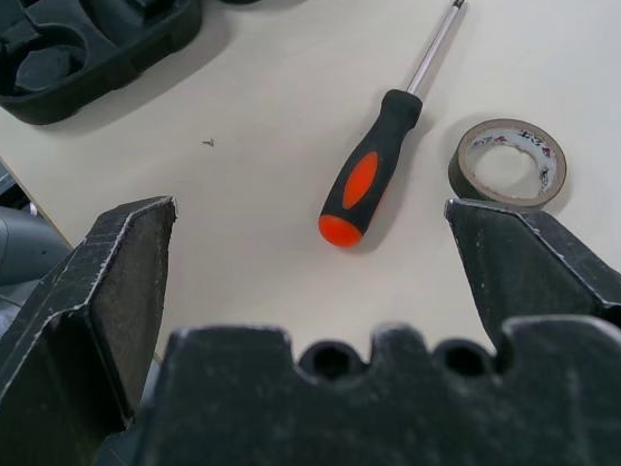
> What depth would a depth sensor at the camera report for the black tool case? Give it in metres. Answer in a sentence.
The depth of the black tool case is 0.27 m.
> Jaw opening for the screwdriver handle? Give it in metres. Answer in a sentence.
A gripper closing on the screwdriver handle needs an opening of about 0.02 m.
